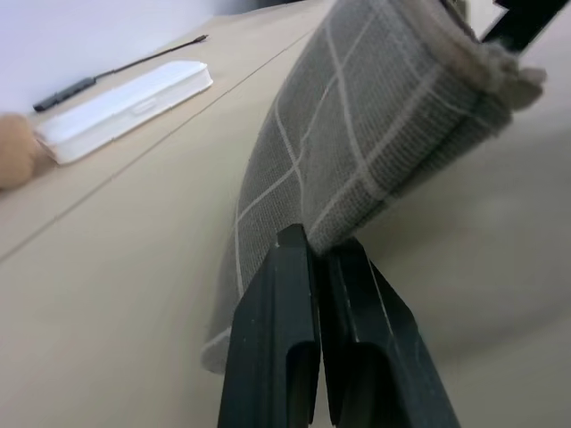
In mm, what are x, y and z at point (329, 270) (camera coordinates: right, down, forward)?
(9, 11, 68)

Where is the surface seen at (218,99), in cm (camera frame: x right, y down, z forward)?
(-7.0, -12.7, 38.5)

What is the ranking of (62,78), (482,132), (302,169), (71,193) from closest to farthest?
(482,132) < (302,169) < (71,193) < (62,78)

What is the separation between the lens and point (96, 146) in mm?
338

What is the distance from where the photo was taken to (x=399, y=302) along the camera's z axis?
0.064 meters

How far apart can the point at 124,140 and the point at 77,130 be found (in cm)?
4.2

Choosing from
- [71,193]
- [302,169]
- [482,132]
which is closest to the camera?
[482,132]

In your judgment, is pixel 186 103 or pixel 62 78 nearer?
pixel 186 103

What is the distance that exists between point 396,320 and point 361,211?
2.1cm

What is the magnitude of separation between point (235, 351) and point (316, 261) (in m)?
0.025

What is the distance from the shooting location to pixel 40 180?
32.6 cm

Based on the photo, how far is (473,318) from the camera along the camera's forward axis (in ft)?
0.394

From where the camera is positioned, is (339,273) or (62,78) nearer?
(339,273)

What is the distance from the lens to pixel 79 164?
0.331 meters

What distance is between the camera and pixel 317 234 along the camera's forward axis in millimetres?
73

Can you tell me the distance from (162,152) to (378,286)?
276mm

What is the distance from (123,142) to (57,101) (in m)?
0.312

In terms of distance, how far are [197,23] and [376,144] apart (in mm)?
843

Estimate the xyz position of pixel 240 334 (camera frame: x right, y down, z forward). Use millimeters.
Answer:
(-7, 21, 61)

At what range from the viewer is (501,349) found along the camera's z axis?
110 mm

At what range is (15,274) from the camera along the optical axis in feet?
0.700

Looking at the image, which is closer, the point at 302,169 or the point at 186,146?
the point at 302,169

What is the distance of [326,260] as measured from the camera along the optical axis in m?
0.071
